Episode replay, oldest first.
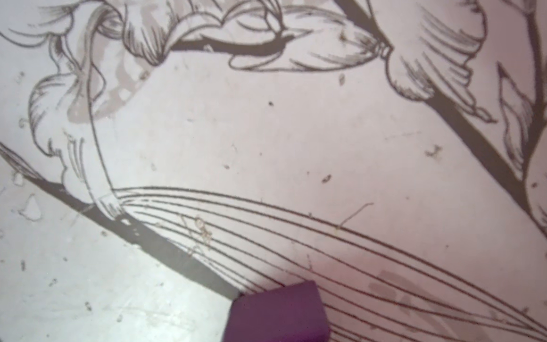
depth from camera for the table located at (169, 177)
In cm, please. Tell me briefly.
That's 9.6 cm.
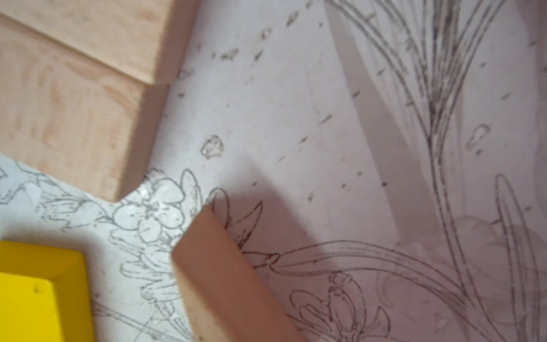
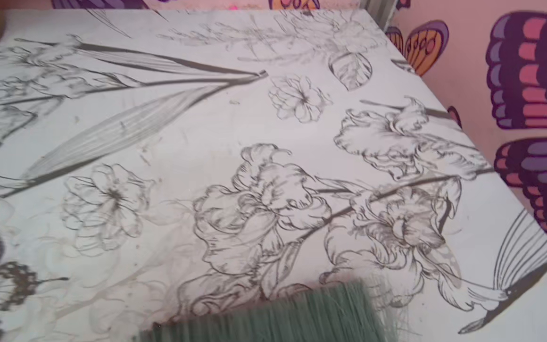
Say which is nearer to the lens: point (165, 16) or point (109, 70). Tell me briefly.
The nearer one is point (109, 70).
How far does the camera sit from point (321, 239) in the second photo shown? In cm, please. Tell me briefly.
Close to 9.4 cm.
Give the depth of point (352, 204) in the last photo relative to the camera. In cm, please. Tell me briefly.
I'd say 22.8 cm.
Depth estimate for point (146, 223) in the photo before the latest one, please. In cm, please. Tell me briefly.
Roughly 9.6 cm from the viewpoint.
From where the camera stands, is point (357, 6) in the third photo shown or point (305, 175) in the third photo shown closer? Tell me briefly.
Closer: point (305, 175) in the third photo shown
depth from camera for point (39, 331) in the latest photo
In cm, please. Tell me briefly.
Somewhere near 15.0 cm.
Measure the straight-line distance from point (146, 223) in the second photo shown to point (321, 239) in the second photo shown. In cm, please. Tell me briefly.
I get 5.4 cm.
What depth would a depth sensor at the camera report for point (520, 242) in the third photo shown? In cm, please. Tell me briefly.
It's about 22.4 cm away.
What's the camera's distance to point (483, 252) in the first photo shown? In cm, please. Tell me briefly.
Roughly 9.1 cm.
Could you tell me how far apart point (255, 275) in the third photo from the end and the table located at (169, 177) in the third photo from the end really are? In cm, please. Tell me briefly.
About 3.8 cm apart.
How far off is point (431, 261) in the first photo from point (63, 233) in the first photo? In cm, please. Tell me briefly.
11.3 cm
